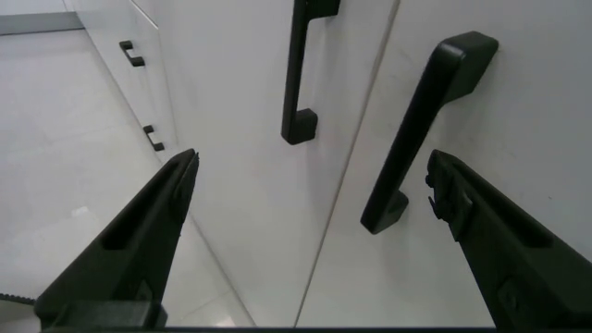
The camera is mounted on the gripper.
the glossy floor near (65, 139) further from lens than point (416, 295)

Yes.

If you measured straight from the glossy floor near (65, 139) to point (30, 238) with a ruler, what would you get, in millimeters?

About 395 mm.

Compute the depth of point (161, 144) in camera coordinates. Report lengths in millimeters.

About 735 mm.

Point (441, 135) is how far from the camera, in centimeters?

About 12.7 cm.

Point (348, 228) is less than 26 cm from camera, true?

Yes.

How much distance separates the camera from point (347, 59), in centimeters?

About 15.1 cm.

